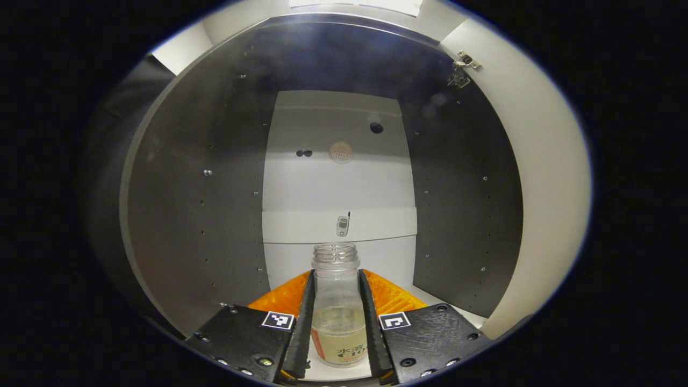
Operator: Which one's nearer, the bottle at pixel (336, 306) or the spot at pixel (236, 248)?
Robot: The bottle at pixel (336, 306), I think.
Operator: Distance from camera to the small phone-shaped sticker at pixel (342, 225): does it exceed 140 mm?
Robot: Yep.
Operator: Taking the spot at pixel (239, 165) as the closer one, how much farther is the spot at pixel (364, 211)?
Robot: The spot at pixel (364, 211) sits 128 mm further back.
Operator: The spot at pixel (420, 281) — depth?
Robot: 310 mm or so.
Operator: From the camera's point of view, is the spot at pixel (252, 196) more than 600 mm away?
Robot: Nope.
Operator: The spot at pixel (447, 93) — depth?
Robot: 214 mm from the camera.
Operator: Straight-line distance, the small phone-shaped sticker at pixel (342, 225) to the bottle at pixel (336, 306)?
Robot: Best guess: 235 mm.
